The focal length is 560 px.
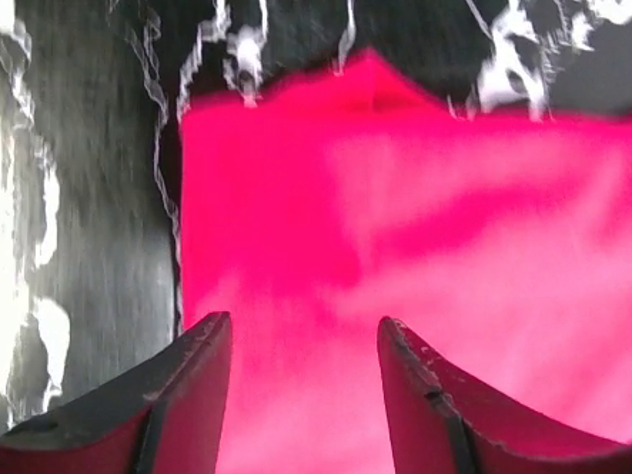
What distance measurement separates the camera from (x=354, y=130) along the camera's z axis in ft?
0.53

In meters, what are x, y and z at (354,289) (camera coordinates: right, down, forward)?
(0.012, 0.016, 0.171)

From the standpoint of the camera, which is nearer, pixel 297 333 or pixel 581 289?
pixel 297 333

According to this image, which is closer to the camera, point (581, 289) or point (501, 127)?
point (501, 127)

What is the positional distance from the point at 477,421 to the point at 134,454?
45 mm

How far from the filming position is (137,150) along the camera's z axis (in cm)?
16.4

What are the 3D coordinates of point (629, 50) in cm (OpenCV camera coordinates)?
(11.4, -6.8, 20.3)

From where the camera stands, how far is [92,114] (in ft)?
0.52

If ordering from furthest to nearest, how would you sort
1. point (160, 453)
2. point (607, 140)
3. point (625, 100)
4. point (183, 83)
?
point (625, 100) > point (607, 140) > point (183, 83) > point (160, 453)

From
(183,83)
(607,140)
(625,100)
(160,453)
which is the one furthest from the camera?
(625,100)

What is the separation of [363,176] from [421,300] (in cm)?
4.7

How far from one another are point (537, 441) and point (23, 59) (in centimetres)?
15.0

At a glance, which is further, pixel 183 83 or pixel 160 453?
pixel 183 83

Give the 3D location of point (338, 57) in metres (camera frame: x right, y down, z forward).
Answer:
(0.007, -0.055, 0.172)

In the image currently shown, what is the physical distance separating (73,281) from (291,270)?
6.9 cm

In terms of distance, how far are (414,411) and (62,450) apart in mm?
66

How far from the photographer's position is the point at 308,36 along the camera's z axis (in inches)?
6.59

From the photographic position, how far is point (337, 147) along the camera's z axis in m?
0.16

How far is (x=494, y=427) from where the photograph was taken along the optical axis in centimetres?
7.4

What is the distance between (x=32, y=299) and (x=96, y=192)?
0.131ft

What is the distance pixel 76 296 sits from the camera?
17.4 cm

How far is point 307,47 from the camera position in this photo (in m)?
0.17

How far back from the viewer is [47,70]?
0.15 m
